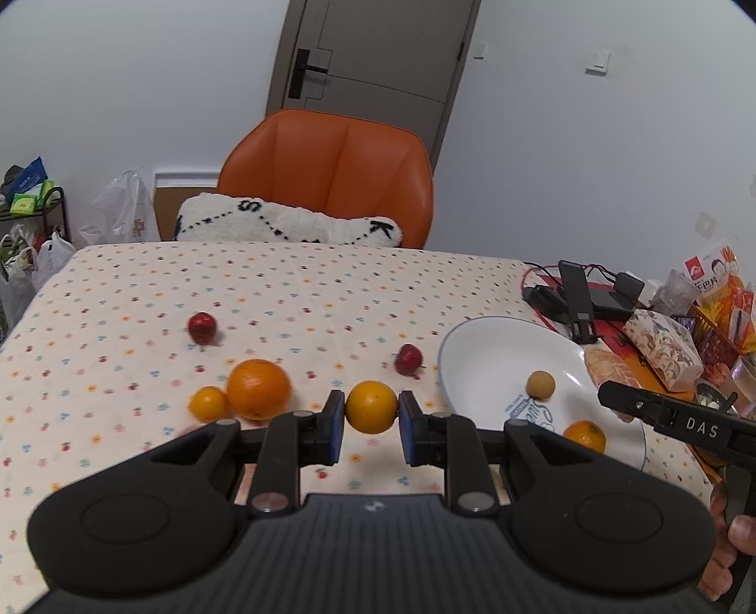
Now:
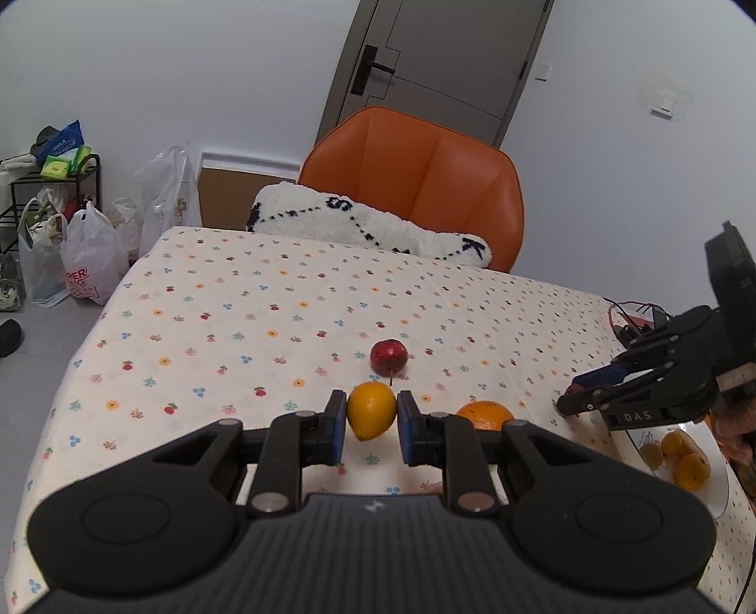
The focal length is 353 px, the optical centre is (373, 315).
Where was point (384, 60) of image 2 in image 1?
[317, 61]
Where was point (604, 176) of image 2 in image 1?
[544, 144]
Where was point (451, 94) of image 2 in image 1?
[388, 85]
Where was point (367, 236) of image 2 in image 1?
[276, 232]
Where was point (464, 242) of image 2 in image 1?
[372, 225]
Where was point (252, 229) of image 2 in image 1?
[176, 239]
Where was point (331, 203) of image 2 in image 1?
[242, 207]
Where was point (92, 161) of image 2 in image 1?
[56, 193]
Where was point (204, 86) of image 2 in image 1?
[150, 110]
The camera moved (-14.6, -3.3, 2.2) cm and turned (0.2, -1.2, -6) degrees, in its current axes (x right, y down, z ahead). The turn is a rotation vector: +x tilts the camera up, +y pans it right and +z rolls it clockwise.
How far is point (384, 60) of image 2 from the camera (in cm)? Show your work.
Same point in image 1: (317, 61)
Lens distortion: too large to triangulate
Depth by eye ~ 121.9 cm
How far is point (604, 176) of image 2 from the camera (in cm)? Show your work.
Same point in image 1: (544, 144)
Lens distortion: too large to triangulate
Depth by eye ~ 101.4 cm
